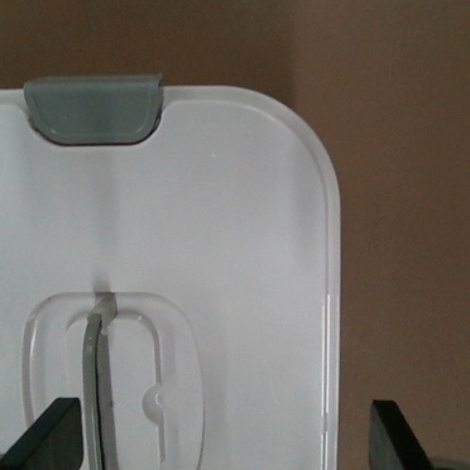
Prompt: What is the full left/right, up/down, forward/back move of the jaws toward the lid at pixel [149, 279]?
Response: 4 cm left, then 4 cm up, then 9 cm forward

